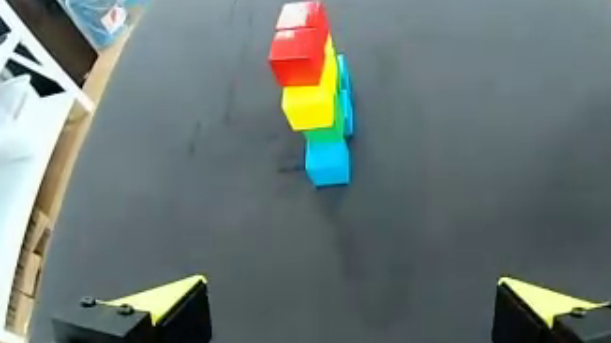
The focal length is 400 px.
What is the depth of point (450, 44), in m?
0.40
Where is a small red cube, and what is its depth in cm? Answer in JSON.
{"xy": [297, 51], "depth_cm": 25.9}
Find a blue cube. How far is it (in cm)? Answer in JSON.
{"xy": [328, 167], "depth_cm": 31.2}
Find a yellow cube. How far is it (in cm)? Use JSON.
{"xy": [308, 104], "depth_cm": 27.2}
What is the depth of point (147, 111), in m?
0.43
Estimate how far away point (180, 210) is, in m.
0.34
